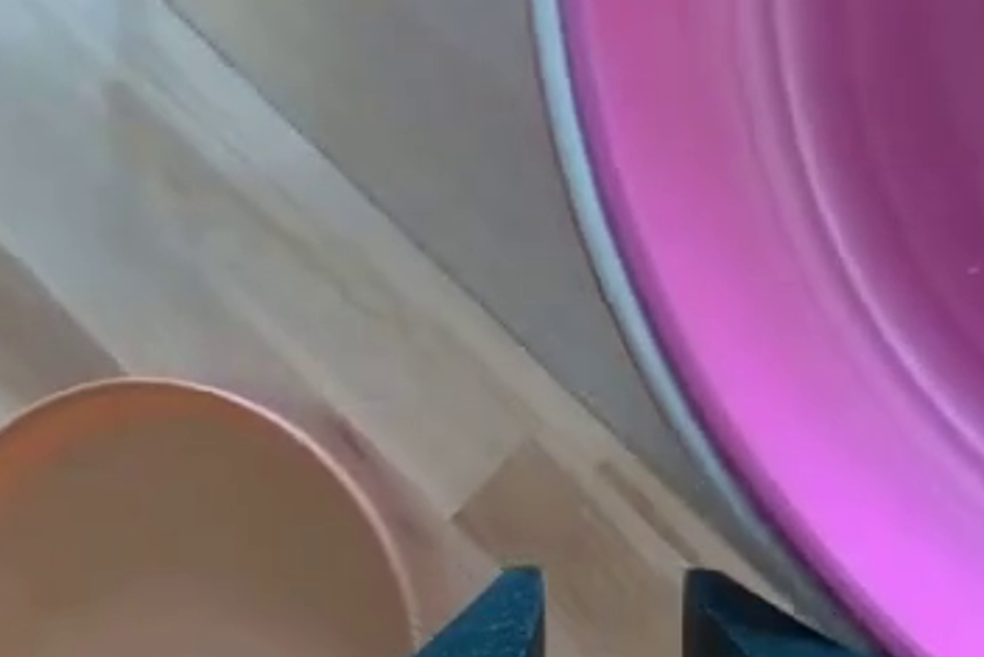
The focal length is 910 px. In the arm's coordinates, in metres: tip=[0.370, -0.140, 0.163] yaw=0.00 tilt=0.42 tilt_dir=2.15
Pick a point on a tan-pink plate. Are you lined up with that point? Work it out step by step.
Tan-pink plate: pixel (163, 602)
Where the gripper would land: (709, 503)
Error right in the image ≈ -0.184 m
Error up in the image ≈ -0.038 m
Image right, in the arm's axes = (cos(yaw), sin(yaw)) = (cos(0.00), sin(0.00)) = (1.000, 0.000)
Image up, in the arm's axes = (-sin(yaw), cos(yaw)) = (0.000, 1.000)
Move = error right × image right + error up × image up = -0.184 × (1.000, 0.000) + (-0.038) × (0.000, 1.000) = (-0.184, -0.038) m
Goal = tip + move = (0.370, -0.140) + (-0.184, -0.038) = (0.186, -0.178) m
Distance to move = √((-0.184)² + (-0.038)²) = 0.188 m
Lined up (within 0.02 m)? 0.188 ≥ 0.02, so no
